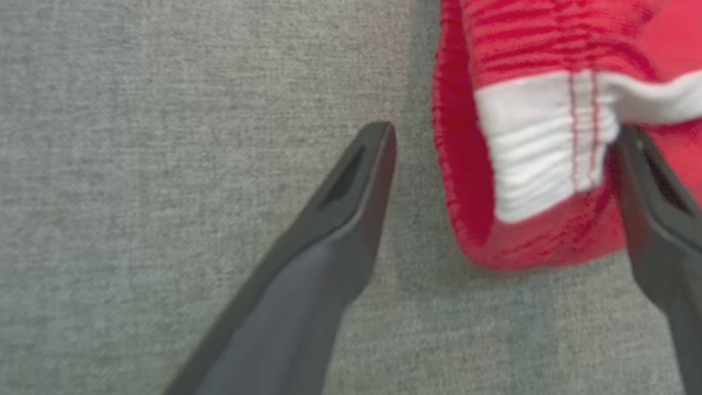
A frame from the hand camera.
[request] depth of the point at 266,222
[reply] 12.2 centimetres.
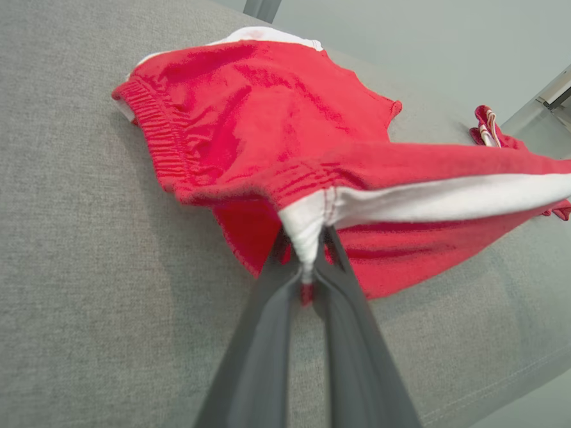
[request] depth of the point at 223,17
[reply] 34.6 centimetres.
